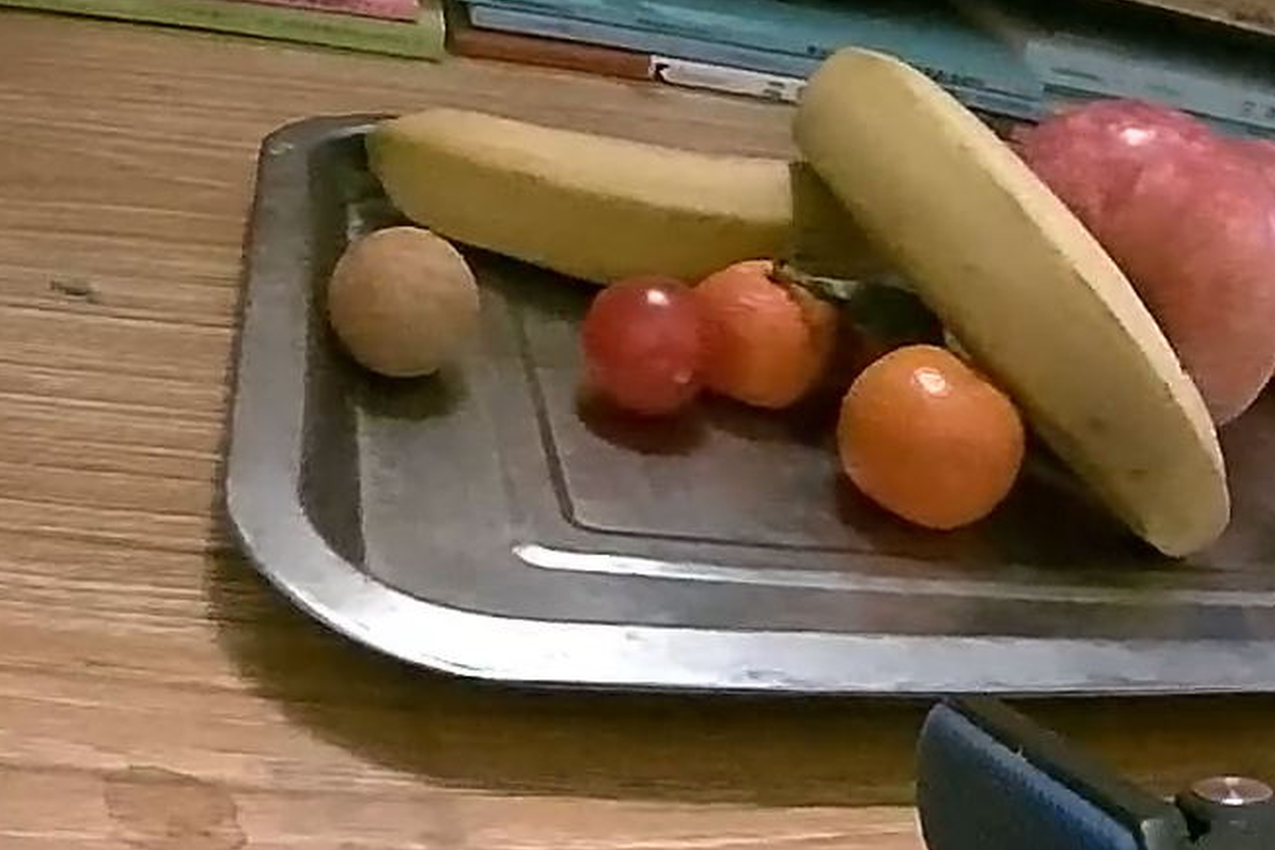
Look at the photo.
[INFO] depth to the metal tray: 22 centimeters
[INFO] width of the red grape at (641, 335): 2 centimeters
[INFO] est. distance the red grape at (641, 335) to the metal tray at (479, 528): 5 centimeters
